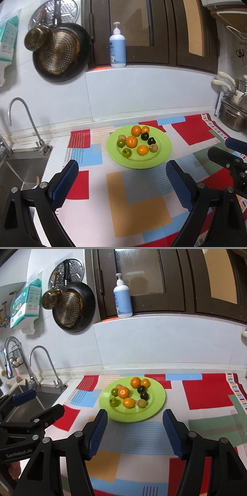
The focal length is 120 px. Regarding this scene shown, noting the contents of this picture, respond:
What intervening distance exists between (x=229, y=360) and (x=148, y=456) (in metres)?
0.489

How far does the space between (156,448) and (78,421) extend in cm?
24.4

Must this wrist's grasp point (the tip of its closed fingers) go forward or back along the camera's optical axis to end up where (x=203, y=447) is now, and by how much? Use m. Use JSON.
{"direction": "back", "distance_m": 0.076}

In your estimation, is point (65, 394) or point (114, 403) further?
point (65, 394)

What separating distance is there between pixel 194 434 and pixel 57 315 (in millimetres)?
544

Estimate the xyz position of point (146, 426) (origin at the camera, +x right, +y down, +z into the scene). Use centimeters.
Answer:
(5.9, 14.1, 27.4)

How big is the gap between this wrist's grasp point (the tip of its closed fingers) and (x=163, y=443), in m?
0.171

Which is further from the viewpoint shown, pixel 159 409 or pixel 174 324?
pixel 174 324

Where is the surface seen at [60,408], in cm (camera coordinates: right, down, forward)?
(-8.0, 4.3, 12.7)

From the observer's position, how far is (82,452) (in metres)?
0.061

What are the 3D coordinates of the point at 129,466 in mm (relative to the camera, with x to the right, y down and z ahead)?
(8, 198, 188)

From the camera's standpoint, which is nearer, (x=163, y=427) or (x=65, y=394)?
(x=163, y=427)

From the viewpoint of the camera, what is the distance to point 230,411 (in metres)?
0.229

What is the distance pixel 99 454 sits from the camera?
0.224m

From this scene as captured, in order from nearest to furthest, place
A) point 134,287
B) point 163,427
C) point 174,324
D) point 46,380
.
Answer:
point 163,427
point 174,324
point 134,287
point 46,380

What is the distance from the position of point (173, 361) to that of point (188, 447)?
1.354ft

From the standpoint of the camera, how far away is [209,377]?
1.232 feet

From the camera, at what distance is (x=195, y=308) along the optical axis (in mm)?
352

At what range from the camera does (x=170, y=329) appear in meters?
0.371

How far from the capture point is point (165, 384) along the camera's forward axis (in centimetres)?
41.1

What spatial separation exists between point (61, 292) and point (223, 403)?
27.72 inches

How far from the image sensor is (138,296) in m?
0.392

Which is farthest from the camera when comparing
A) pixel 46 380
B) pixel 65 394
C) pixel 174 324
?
pixel 46 380

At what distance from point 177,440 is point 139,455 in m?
0.195

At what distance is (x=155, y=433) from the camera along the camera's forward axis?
0.828 ft

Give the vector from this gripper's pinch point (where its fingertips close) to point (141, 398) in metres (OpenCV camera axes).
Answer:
(0.041, 0.036, 0.227)

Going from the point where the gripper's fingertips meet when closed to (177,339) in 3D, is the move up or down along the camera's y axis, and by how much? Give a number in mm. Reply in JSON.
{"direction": "up", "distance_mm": 166}
